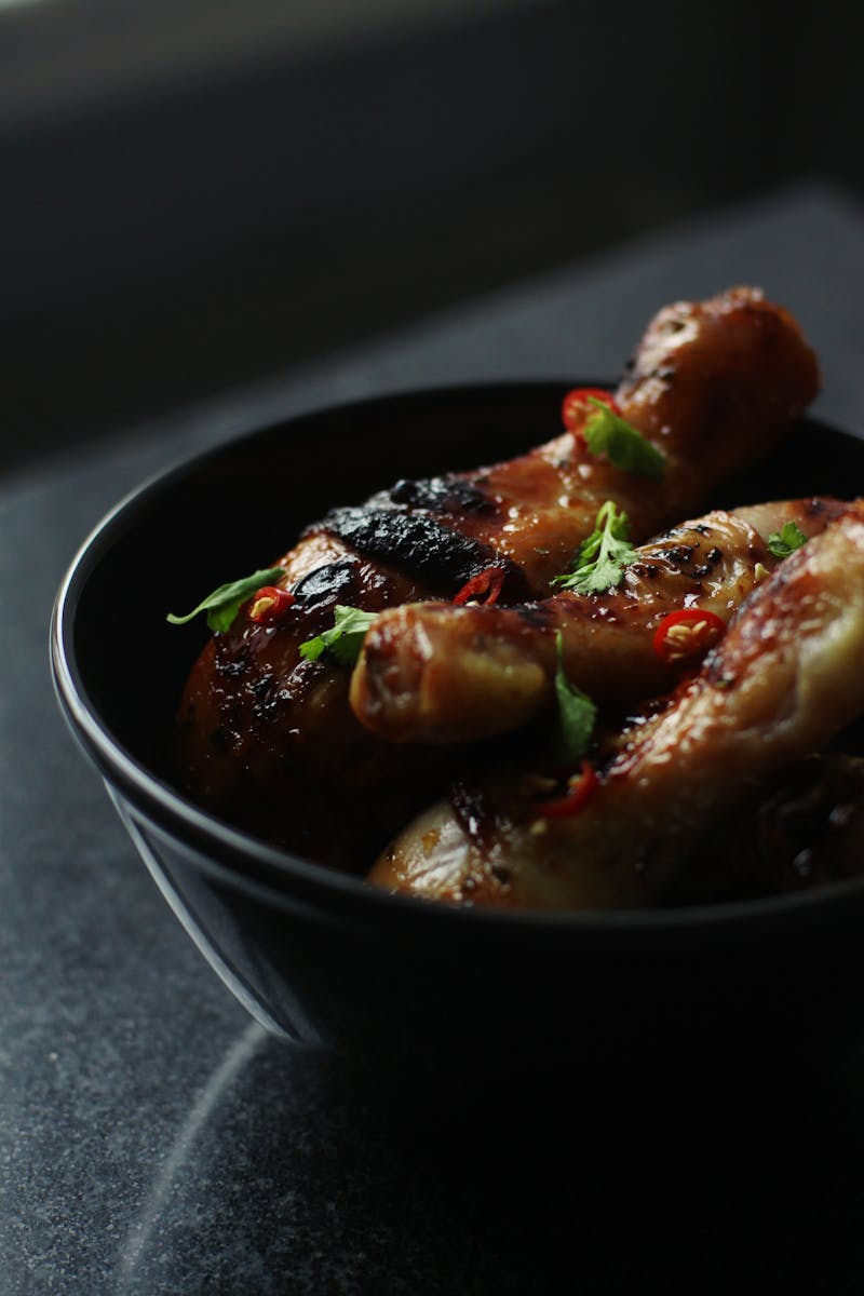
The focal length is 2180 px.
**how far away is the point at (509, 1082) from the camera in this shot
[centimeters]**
37.6 centimetres

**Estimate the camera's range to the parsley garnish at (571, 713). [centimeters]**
39.9 centimetres

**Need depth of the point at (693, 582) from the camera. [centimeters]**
43.2 centimetres

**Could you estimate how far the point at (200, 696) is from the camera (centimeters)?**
44.1 centimetres

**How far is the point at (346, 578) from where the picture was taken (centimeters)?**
43.9 centimetres

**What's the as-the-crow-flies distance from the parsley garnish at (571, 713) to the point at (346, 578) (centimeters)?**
6.4 centimetres

